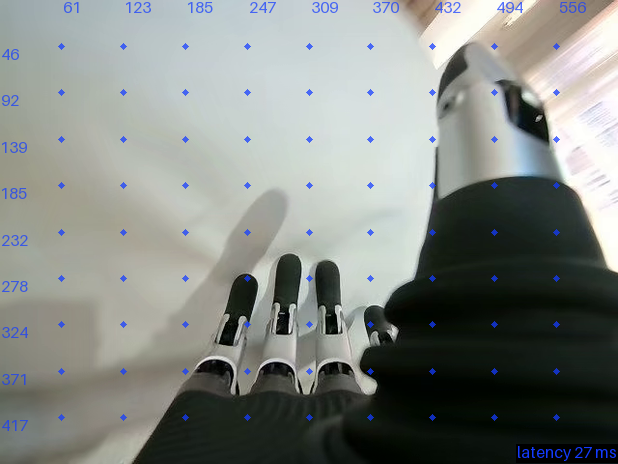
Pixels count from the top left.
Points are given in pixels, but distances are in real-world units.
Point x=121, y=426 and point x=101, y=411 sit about 0.012 m from each other.
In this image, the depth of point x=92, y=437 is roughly 0.146 m.
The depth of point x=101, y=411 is 0.148 m.
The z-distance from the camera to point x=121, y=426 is 0.150 m.
